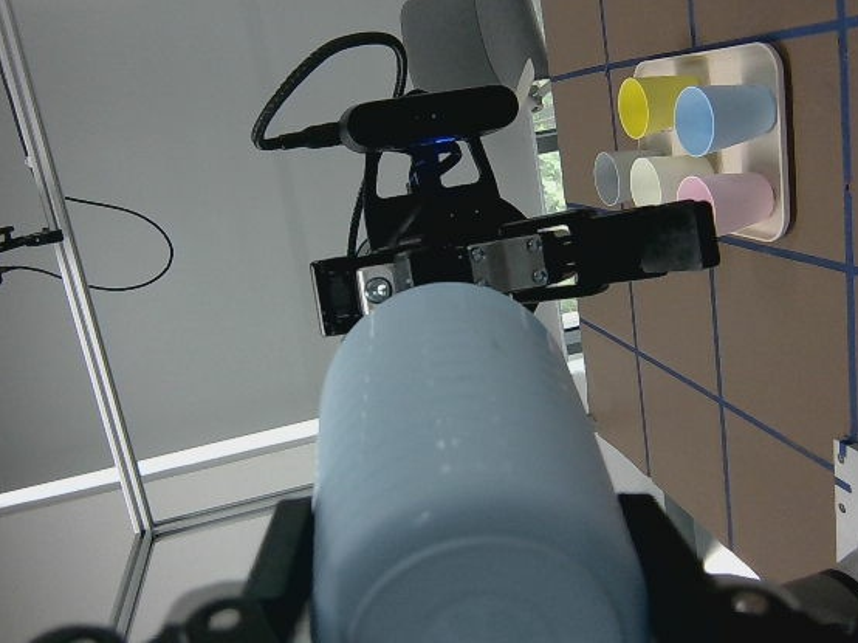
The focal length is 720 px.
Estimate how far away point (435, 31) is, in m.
2.167
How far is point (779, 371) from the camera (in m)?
0.864
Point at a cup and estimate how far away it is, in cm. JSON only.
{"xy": [716, 116], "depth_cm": 74.8}
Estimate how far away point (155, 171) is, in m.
2.228
